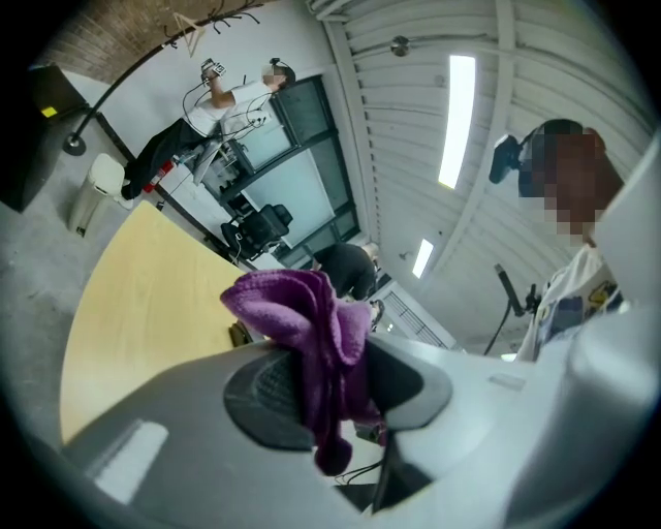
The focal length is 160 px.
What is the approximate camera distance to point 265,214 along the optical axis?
1.832 m

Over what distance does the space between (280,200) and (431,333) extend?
610.5 centimetres

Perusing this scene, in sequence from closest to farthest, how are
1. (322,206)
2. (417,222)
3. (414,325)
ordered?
(417,222), (322,206), (414,325)

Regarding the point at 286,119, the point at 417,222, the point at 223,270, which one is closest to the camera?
the point at 223,270

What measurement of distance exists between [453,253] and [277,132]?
3.003 meters

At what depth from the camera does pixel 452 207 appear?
1562 millimetres

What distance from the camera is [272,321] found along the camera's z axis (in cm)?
7.6

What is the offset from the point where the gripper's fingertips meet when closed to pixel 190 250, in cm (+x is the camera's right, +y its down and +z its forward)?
(-38.2, -7.5, 22.3)

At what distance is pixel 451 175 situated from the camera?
103.7 centimetres

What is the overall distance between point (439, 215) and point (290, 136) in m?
2.286

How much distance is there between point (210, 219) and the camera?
5.207 ft

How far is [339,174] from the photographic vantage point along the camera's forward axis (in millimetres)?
2609

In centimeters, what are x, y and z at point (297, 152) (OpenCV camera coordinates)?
(-44.6, -147.2, 188.1)

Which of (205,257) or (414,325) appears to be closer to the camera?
(205,257)

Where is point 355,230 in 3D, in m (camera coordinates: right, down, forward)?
(0.638, -0.690, 3.793)

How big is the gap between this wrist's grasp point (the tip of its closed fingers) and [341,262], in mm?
1063

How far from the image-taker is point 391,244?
11.455 ft

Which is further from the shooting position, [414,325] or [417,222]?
[414,325]

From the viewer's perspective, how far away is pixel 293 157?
1.984m

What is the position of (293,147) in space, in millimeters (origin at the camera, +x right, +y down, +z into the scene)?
(-502, -1542, 1848)

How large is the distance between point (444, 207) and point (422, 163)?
2.016 ft

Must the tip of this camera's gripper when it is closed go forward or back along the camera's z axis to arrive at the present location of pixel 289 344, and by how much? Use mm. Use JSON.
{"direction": "back", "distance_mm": 33}

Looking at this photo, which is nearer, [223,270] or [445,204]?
[223,270]

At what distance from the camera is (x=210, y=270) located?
0.371m

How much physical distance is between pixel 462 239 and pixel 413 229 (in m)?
0.910

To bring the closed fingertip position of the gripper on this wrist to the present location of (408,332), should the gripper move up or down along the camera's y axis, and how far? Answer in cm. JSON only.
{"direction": "down", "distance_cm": 254.4}

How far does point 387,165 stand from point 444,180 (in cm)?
116.7
